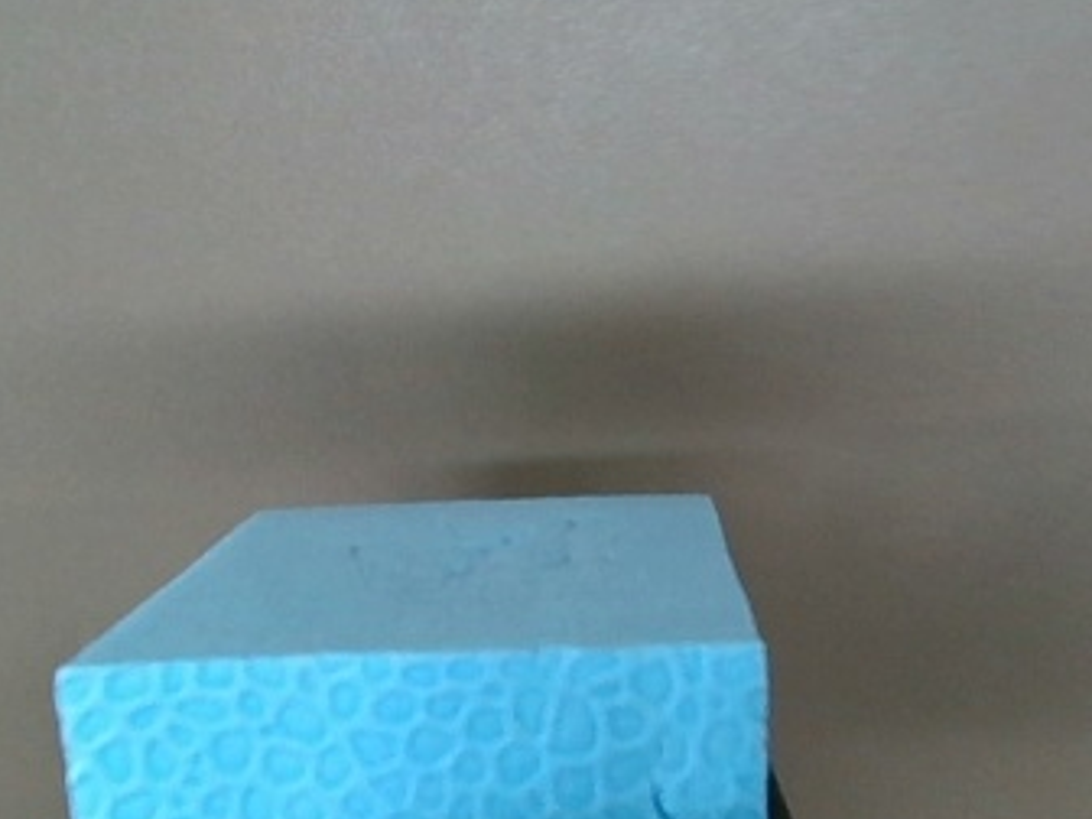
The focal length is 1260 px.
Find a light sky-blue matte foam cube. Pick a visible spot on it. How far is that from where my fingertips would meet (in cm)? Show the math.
Where the fingertips would meet: at (477, 779), depth ≈ 16.4 cm
Light sky-blue matte foam cube: at (456, 719), depth ≈ 10.8 cm
Forward = object depth - fingertip depth = 10.8 - 16.4 = -5.6 cm
Right of the fingertips ≈ 0.2 cm
Down from the fingertips ≈ -2.6 cm
Distance = √(forward² + right² + down²) = √((-5.6)² + 0.2² + (-2.6)²) = 6.2 cm
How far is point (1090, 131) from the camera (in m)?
0.23
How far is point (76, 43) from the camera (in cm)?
23.8
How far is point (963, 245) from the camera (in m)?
0.23
